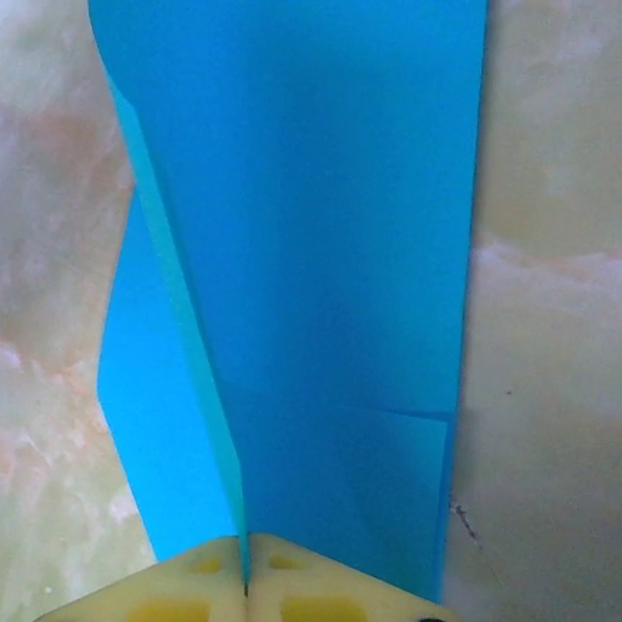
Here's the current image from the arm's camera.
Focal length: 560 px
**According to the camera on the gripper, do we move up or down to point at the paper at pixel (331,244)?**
Up

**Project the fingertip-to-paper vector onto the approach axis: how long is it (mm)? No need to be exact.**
36 mm

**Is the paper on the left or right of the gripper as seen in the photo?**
Right

